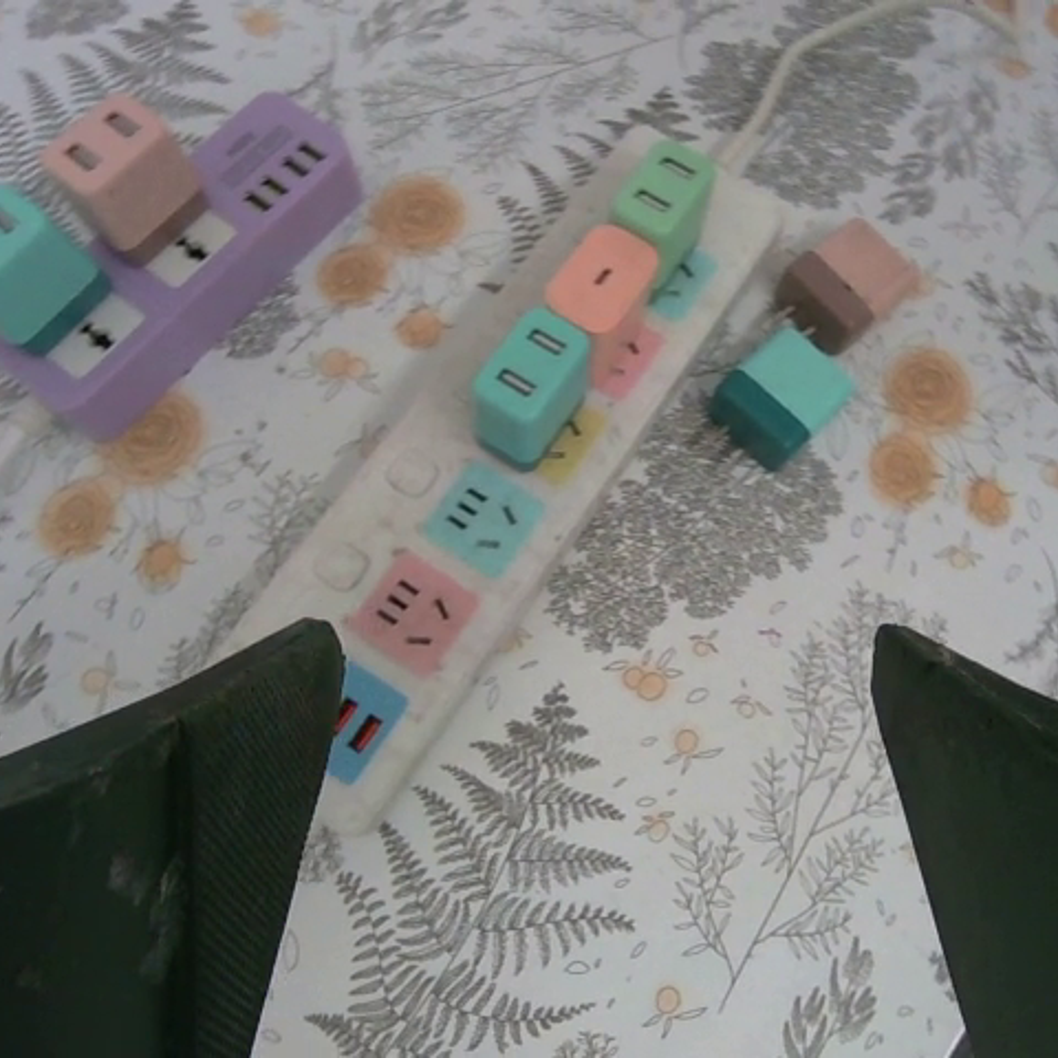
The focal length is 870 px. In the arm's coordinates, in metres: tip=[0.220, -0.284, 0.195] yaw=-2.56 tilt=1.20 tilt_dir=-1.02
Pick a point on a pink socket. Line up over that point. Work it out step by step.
Pink socket: at (122, 166)
Where the gripper would land: (570, 741)
Error right in the image ≈ -0.160 m
Error up in the image ≈ 0.181 m
Image right, in the arm's axes = (cos(yaw), sin(yaw)) = (cos(-2.56), sin(-2.56)) = (-0.836, -0.549)
Image up, in the arm's axes = (-sin(yaw), cos(yaw)) = (0.549, -0.836)
Move = error right × image right + error up × image up = -0.160 × (-0.836, -0.549) + 0.181 × (0.549, -0.836) = (0.233, -0.063) m
Target = tip + move = (0.220, -0.284) + (0.233, -0.063) = (0.453, -0.347) m
Length of the move = √(0.233² + (-0.063)²) = 0.241 m
Lined up already (within 0.02 m)? 0.241 ≥ 0.02, so no
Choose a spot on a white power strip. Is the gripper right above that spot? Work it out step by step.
White power strip: at (424, 563)
Where the gripper would land: (570, 741)
Error right in the image ≈ -0.054 m
Error up in the image ≈ 0.058 m
Image right, in the arm's axes = (cos(yaw), sin(yaw)) = (cos(-2.56), sin(-2.56)) = (-0.836, -0.549)
Image up, in the arm's axes = (-sin(yaw), cos(yaw)) = (0.549, -0.836)
Move = error right × image right + error up × image up = -0.054 × (-0.836, -0.549) + 0.058 × (0.549, -0.836) = (0.077, -0.019) m
Target = tip + move = (0.220, -0.284) + (0.077, -0.019) = (0.297, -0.303) m
Length of the move = √(0.077² + (-0.019)²) = 0.079 m
Lined up (within 0.02 m)? 0.079 ≥ 0.02, so no
